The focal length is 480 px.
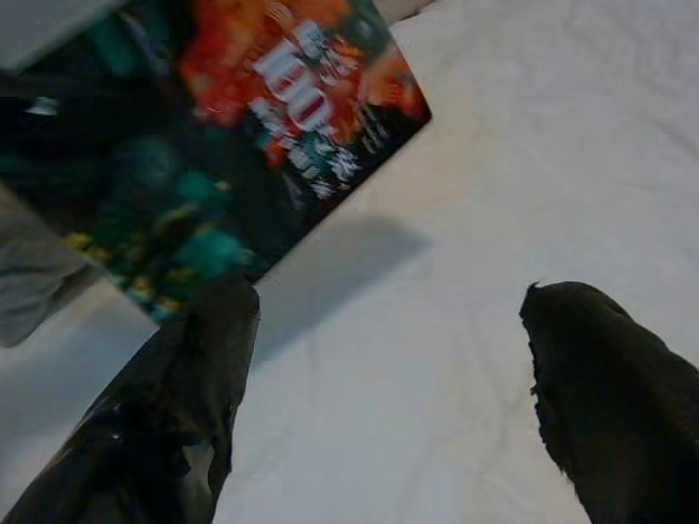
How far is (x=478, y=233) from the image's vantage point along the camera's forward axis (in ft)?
1.219

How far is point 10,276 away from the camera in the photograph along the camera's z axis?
0.318 meters

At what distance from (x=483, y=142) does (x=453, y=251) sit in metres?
0.165

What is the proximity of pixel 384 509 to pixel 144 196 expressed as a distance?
0.195 metres

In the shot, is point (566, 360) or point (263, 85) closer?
point (566, 360)

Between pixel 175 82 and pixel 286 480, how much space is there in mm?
208

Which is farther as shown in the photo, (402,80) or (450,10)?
(450,10)

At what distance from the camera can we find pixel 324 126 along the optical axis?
271 mm

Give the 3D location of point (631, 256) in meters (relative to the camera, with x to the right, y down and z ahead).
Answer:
(0.203, -0.004, 0.340)

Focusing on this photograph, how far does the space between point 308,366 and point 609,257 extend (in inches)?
8.98

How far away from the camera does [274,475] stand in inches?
9.85

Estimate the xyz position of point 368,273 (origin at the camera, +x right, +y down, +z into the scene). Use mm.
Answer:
(14, 8, 349)

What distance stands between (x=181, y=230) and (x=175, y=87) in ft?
0.232

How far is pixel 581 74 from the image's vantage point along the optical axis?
55.6cm

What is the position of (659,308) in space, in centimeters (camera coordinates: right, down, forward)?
(20.0, 3.0, 30.4)

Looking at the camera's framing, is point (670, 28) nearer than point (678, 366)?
No

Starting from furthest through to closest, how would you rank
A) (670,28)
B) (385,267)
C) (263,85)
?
1. (670,28)
2. (385,267)
3. (263,85)

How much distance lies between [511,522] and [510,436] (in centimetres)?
4.3

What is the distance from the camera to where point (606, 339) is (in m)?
0.074

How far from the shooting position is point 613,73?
0.552 metres

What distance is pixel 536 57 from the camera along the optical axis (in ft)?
1.977

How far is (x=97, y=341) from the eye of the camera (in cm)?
32.6

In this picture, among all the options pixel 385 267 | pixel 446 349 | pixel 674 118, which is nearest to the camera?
pixel 446 349
